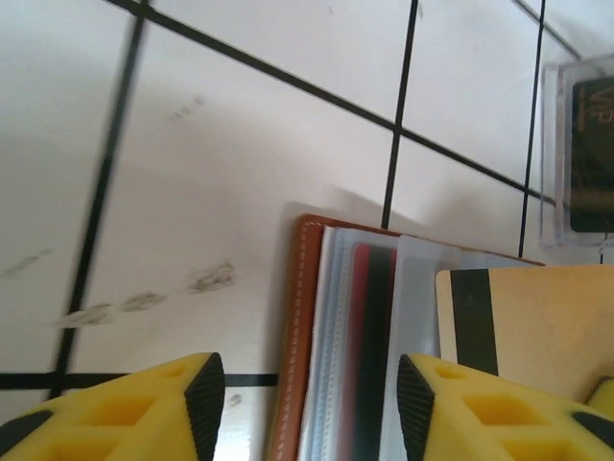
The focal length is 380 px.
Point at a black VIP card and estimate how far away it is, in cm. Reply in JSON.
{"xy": [591, 204], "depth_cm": 21.4}
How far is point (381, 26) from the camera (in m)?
0.152
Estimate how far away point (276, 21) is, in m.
0.127
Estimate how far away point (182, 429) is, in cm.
6.8
